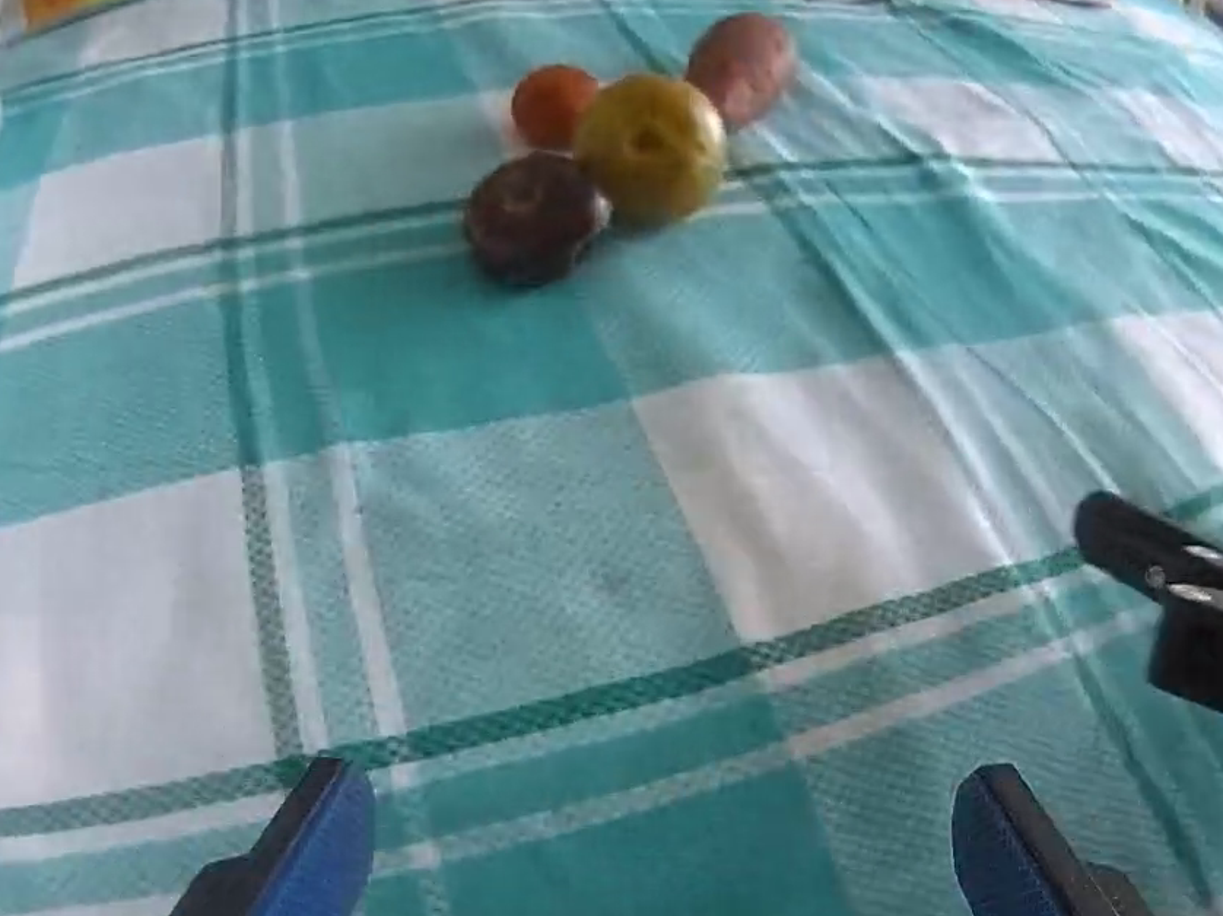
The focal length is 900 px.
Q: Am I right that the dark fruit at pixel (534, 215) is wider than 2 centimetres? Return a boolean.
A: true
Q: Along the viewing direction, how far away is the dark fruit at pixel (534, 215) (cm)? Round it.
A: 24 centimetres or so.
